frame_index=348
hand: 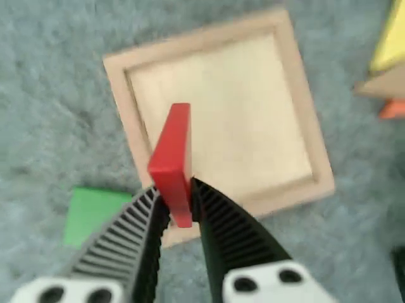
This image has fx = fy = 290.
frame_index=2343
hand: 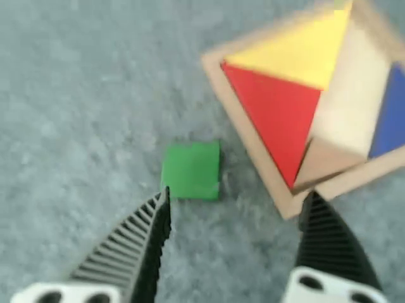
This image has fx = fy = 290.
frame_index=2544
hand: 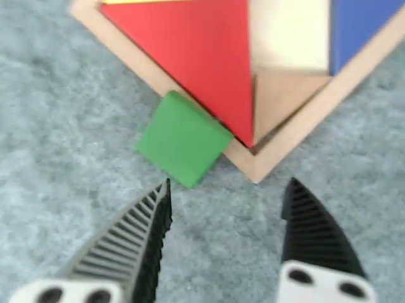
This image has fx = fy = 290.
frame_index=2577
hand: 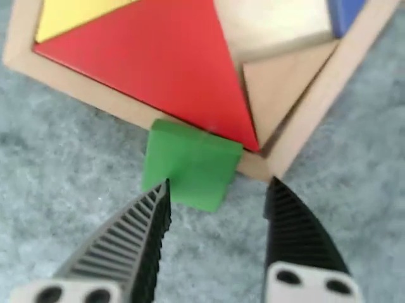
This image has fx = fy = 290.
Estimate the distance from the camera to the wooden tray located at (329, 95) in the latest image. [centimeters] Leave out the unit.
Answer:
10.3
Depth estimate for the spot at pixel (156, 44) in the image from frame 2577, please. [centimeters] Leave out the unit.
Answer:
10.1
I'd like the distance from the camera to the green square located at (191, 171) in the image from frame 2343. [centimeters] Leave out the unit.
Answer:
16.3
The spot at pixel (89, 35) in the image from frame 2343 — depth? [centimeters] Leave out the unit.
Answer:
19.5
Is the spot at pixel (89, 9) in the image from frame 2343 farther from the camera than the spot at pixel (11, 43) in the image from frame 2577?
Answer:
Yes.
